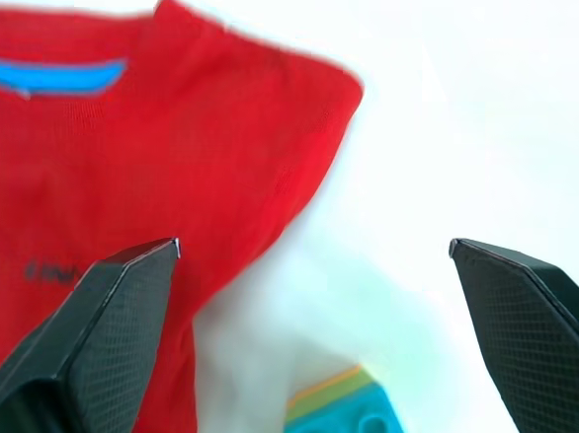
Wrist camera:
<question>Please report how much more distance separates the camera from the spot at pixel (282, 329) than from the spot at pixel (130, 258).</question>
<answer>56mm</answer>
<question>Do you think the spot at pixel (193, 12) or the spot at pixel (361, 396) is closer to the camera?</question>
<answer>the spot at pixel (361, 396)</answer>
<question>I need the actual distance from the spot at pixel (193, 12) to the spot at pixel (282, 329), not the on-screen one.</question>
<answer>126mm</answer>
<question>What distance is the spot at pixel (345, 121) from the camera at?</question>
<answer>141mm</answer>
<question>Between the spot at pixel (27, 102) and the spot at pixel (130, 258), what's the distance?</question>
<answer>112mm</answer>
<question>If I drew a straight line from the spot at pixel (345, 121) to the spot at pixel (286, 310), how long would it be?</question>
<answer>71mm</answer>
